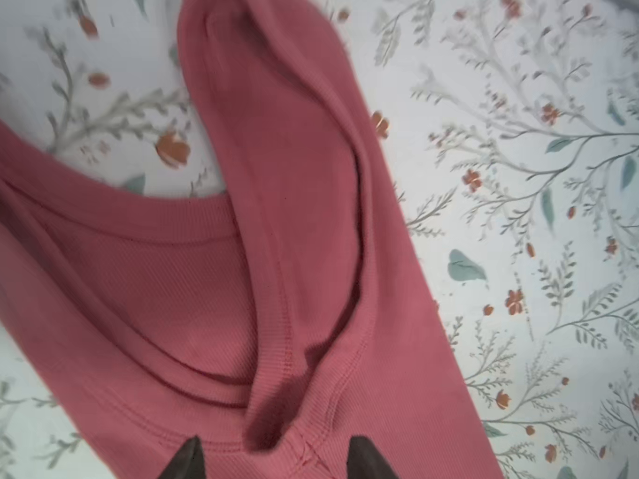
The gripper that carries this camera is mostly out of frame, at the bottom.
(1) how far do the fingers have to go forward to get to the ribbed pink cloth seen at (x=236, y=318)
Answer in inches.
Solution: Something like 3 in.
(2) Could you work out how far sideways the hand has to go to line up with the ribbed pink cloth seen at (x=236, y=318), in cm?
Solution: Probably 2 cm to the left.
